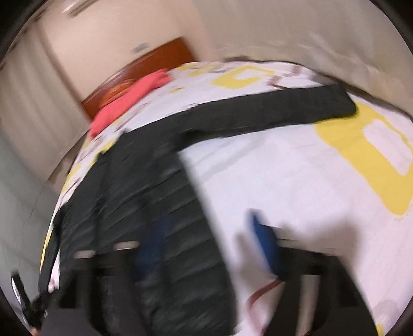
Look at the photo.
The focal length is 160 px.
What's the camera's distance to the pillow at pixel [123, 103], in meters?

1.070 m

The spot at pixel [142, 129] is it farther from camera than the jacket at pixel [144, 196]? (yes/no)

yes

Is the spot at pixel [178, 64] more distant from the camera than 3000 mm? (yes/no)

no

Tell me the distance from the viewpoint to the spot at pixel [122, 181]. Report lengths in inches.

13.5 in

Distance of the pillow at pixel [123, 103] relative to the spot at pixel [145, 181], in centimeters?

112.5 cm

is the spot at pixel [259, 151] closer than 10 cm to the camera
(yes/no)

no

